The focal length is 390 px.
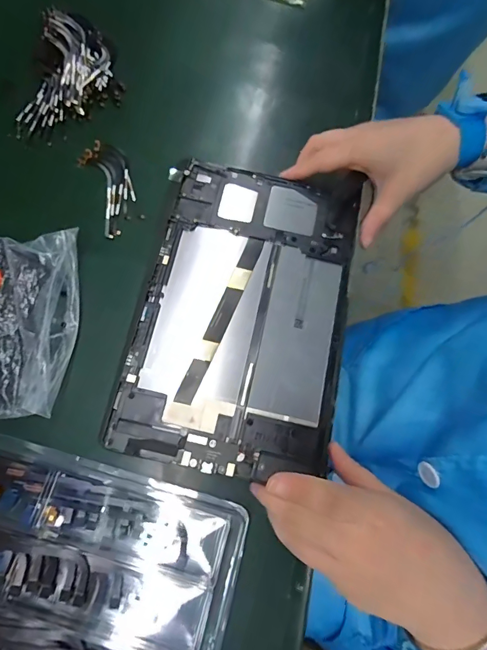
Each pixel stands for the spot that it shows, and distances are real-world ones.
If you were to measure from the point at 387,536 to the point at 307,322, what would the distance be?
0.486ft

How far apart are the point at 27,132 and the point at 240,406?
31.6cm

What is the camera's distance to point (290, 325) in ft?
0.977

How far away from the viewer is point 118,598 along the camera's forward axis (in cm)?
25.3

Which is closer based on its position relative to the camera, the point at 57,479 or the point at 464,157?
the point at 57,479

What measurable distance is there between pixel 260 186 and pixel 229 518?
258 millimetres

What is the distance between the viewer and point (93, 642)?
23.9 centimetres

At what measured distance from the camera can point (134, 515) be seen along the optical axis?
0.873ft

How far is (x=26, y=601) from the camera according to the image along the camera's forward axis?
0.245 metres

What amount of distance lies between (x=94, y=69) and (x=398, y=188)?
0.308 metres

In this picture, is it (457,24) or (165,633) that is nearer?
(165,633)

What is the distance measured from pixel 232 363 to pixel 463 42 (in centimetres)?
72.7

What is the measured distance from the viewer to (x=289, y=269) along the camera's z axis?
0.311 metres

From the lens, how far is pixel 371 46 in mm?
442

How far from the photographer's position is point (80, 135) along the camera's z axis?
0.363m

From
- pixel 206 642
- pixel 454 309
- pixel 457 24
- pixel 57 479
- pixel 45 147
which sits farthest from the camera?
pixel 457 24

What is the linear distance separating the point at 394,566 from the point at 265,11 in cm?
52.1

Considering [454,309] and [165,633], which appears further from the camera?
[454,309]

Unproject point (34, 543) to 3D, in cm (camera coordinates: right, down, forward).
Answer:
(-13.5, 14.0, 25.2)

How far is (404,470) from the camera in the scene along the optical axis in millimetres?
316

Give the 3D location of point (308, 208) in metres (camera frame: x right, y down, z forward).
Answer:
(0.055, -0.097, 0.327)

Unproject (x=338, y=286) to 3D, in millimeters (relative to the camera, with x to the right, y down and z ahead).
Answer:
(74, -30, 309)

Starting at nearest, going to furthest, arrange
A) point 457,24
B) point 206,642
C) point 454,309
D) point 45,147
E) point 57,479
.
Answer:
point 206,642, point 57,479, point 45,147, point 454,309, point 457,24
